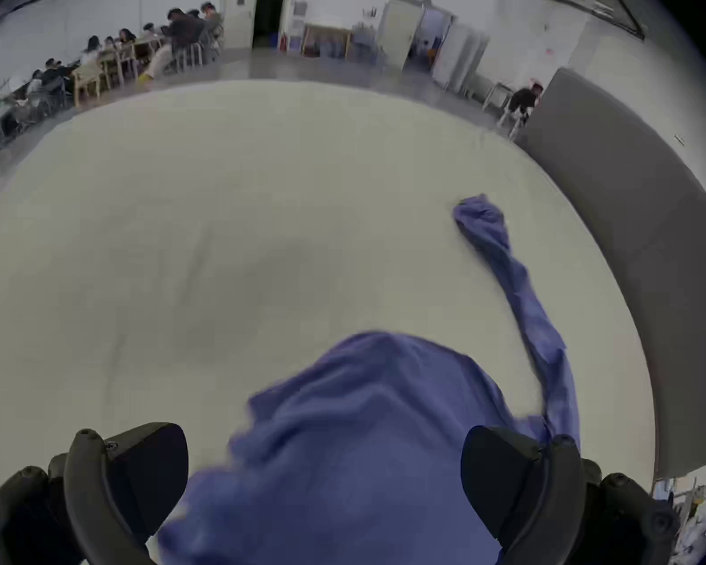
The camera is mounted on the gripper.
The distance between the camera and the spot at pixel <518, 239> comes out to 40.0 cm.
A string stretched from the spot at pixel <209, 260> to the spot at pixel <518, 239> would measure 48.2 cm.
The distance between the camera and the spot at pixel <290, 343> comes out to 20.5 cm.
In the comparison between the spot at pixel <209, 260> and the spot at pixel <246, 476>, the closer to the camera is the spot at pixel <246, 476>.
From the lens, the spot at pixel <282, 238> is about 26.5 cm away.
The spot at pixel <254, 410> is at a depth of 16.6 cm.
